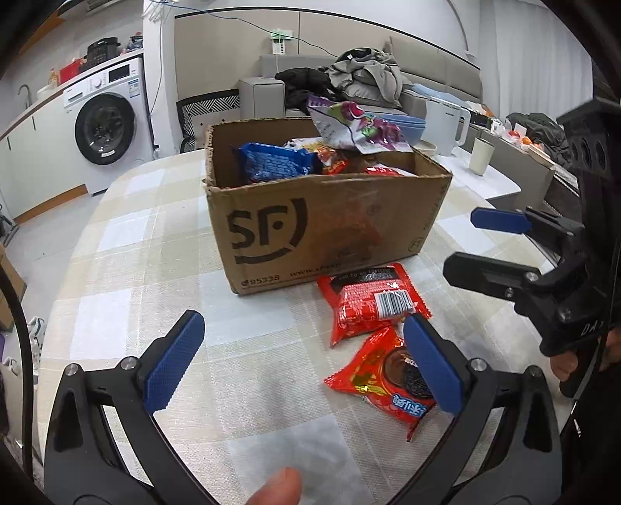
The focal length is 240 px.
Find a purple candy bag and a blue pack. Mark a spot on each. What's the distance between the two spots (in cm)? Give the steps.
Purple candy bag: at (357, 128), depth ≈ 21.5 cm
Blue pack: at (276, 163), depth ≈ 18.8 cm
Gap across the image ≈ 9.1 cm
Depth gap = 21.5 - 18.8 = 2.7 cm
Total distance = sqrt(gap across the image^2 + depth gap^2) = sqrt(9.1^2 + 2.7^2) = 9.5 cm
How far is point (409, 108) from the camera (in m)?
1.70
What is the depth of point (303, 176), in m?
0.16
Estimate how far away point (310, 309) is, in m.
0.21
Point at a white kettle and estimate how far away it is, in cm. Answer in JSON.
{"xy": [446, 126], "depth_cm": 85.1}
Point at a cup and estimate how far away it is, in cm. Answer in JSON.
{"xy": [480, 155], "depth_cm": 75.7}
